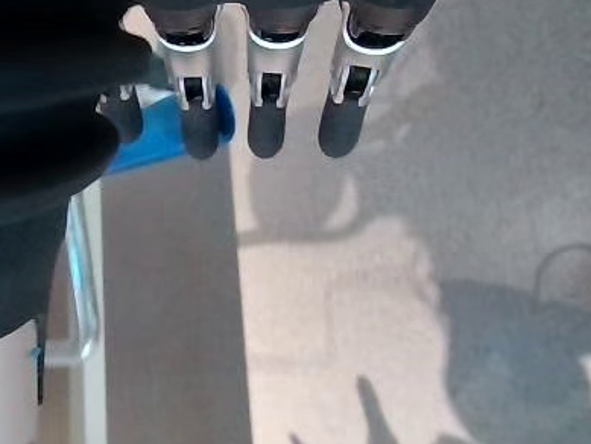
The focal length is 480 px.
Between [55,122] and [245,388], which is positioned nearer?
[55,122]

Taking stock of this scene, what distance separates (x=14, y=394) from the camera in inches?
3.72

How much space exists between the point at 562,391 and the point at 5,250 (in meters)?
0.587

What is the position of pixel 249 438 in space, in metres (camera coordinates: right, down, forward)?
(-0.061, 0.293, 0.633)

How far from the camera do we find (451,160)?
602 mm

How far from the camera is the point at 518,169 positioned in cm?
57.6

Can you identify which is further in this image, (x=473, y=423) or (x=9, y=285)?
(x=473, y=423)

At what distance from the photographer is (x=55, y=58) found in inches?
2.25

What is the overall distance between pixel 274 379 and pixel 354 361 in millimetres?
111

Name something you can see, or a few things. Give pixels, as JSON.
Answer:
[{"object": "blue grip", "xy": [157, 134]}]

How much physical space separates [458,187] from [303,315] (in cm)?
23.9

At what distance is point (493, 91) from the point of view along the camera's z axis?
0.598 metres

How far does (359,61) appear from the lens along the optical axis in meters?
0.139

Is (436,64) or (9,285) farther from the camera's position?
(436,64)

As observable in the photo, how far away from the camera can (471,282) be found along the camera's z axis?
1.895 ft

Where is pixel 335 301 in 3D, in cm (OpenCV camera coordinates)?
(4.9, 10.2, 62.3)

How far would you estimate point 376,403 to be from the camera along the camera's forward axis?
58.9 cm

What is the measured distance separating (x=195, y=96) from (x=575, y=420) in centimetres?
53.2
